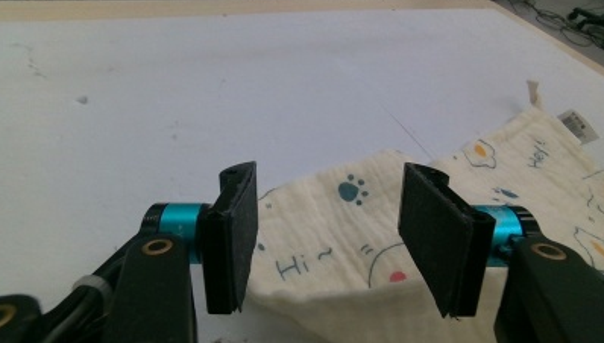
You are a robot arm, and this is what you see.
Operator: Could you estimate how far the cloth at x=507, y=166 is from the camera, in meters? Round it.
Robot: Approximately 0.23 m
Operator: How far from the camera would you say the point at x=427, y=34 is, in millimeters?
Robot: Approximately 357 mm
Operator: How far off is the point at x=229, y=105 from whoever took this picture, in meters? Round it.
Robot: Approximately 0.21 m
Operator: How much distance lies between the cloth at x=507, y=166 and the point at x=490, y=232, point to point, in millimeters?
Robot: Approximately 197 mm
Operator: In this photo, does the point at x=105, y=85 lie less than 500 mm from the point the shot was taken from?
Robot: Yes
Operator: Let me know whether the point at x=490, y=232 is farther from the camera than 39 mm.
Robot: Yes
